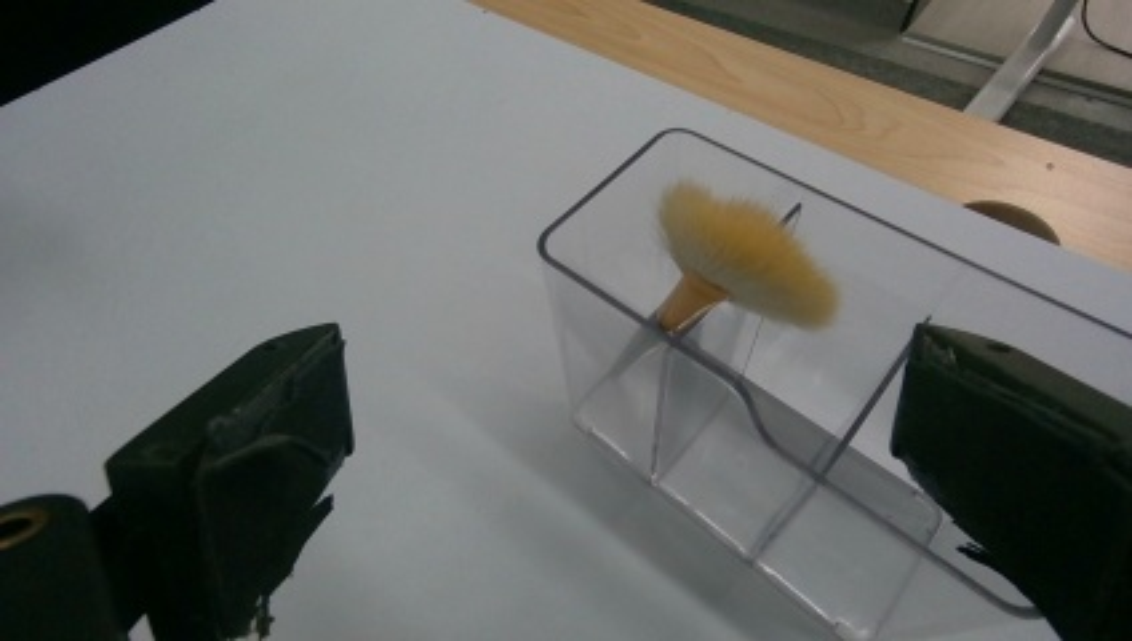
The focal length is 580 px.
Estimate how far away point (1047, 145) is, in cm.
32.0
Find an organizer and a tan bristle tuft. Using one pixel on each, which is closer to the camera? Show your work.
Organizer: pixel (740, 407), depth ≈ 12.5 cm
Tan bristle tuft: pixel (732, 247), depth ≈ 7.8 cm
Depths: 7.8 < 12.5
Answer: tan bristle tuft
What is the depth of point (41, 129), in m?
0.372
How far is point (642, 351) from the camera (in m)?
0.141
